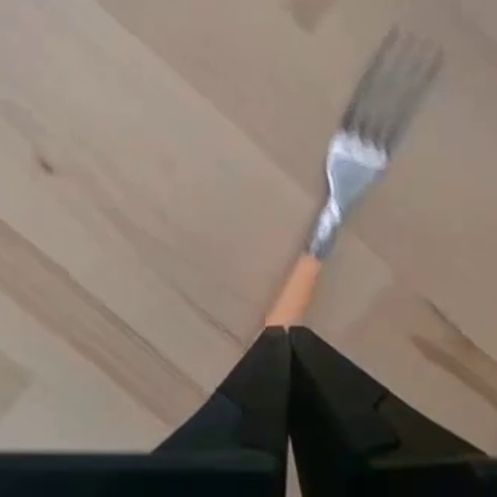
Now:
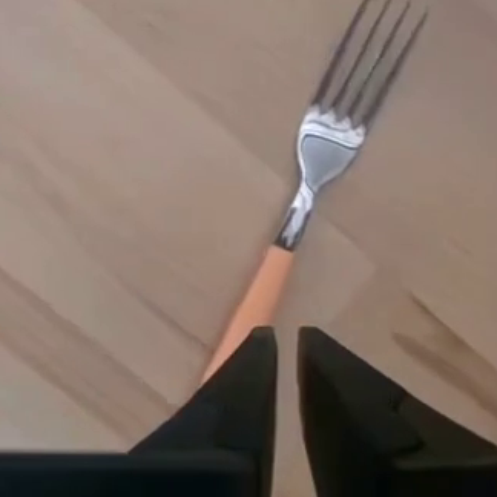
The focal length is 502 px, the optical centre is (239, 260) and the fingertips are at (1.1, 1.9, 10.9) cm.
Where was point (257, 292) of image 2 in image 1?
[290, 295]
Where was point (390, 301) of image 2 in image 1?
[408, 306]
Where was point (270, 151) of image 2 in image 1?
[302, 170]
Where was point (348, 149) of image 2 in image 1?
[372, 170]
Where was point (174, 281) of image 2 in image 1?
[215, 285]
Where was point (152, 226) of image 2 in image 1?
[197, 236]
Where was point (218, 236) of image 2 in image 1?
[255, 246]
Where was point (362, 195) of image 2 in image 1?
[385, 208]
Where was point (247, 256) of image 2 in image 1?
[281, 264]
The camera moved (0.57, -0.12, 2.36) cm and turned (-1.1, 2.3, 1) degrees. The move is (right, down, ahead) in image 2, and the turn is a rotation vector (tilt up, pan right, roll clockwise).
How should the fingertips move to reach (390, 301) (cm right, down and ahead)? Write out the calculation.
Match in image 1: (408, 306)
Lens distortion: small
Corrected for the turn = (408, 306) rotated by (1.1, -2.3, -1) degrees = (386, 293)
Parallax in y = 293 - 301 = -8 px, too small to triangulate
Depth by eye ≈ 19.3 cm
Right of the camera = (x - centre x) × depth / focal length = (390 - 239) × 19.3 / 502 = 5.8 cm
Down from the camera = (y - centre y) × depth / focal length = (301 - 260) × 19.3 / 502 = 1.6 cm
From the fingertips = (right, down, depth) - fingertips = (5.8, 1.6, 19.3) - (1.1, 1.9, 10.9) = (4.7, -0.3, 8.4) cm
Between the fingers? no
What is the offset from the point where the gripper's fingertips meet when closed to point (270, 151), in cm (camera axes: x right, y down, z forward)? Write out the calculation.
Match in image 1: (302, 170)
Lens distortion: small
Corrected for the turn = (302, 170) rotated by (1.1, -2.3, -1) degrees = (280, 160)
Parallax in x = 280 - 270 = 10 px
Pixels from centre = 280 - 239 = 41 px
Depth = (focal length × move right - pixels from centre × move ahead) / parallax = (502 × 0.57 - 41 × 2.36) / 10 = (286.14 - 96.76) / 10 = 189.38 / 10 = 18.9 cm
Right of the camera = (x - centre x) × depth / focal length = (270 - 239) × 18.9 / 502 = 1.2 cm
Down from the camera = (y - centre y) × depth / focal length = (151 - 260) × 18.9 / 502 = -4.1 cm
From the fingertips = (right, down, depth) - fingertips = (1.2, -4.1, 18.9) - (1.1, 1.9, 10.9) = (0.1, -6.0, 8.0) cm
Between the fingers? no
